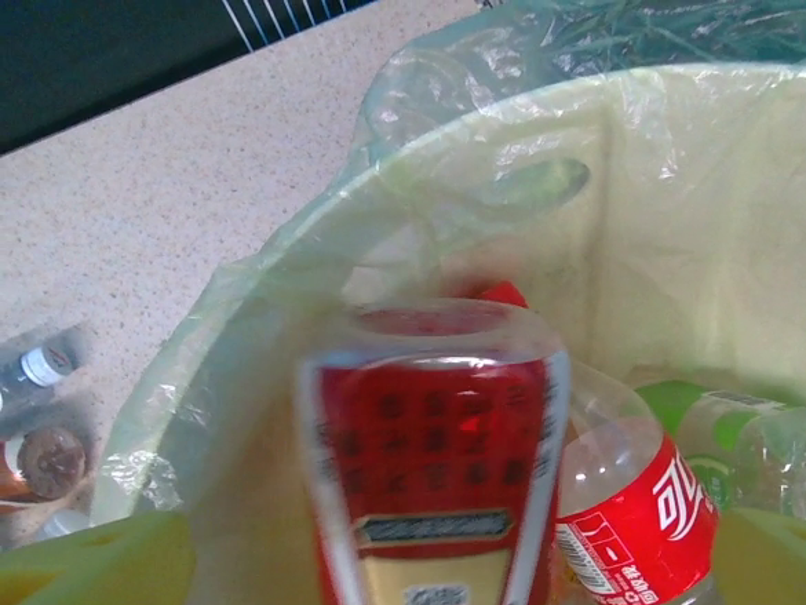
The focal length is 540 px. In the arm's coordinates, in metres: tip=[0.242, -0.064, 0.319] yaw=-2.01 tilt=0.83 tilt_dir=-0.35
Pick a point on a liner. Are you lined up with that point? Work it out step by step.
Liner: at (455, 81)
Going straight down, the gripper lands at: (461, 537)
Error right in the picture ≈ 0.003 m
Error up in the picture ≈ 0.105 m
Picture right, in the arm's axes = (cos(yaw), sin(yaw)) = (cos(-2.01), sin(-2.01)) = (-0.425, -0.905)
Picture up, in the arm's axes = (-sin(yaw), cos(yaw)) = (0.905, -0.425)
Move = error right × picture right + error up × picture up = 0.003 × (-0.425, -0.905) + 0.105 × (0.905, -0.425) = (0.094, -0.047) m
Goal = tip + move = (0.242, -0.064) + (0.094, -0.047) = (0.336, -0.111) m
Distance to move = √(0.094² + (-0.047)²) = 0.105 m
Lined up (within 0.02 m)? 0.105 ≥ 0.02, so no
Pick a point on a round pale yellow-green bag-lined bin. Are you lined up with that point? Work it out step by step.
Round pale yellow-green bag-lined bin: at (715, 207)
Going straight down, the gripper lands at: (461, 537)
Error right in the picture ≈ 0.083 m
Error up in the picture ≈ 0.100 m
Picture right, in the arm's axes = (cos(yaw), sin(yaw)) = (cos(-2.01), sin(-2.01)) = (-0.425, -0.905)
Picture up, in the arm's axes = (-sin(yaw), cos(yaw)) = (0.905, -0.425)
Move = error right × picture right + error up × picture up = 0.083 × (-0.425, -0.905) + 0.100 × (0.905, -0.425) = (0.055, -0.118) m
Goal = tip + move = (0.242, -0.064) + (0.055, -0.118) = (0.297, -0.182) m
Distance to move = √(0.055² + (-0.118)²) = 0.130 m
Lined up (within 0.02 m)? 0.130 ≥ 0.02, so no
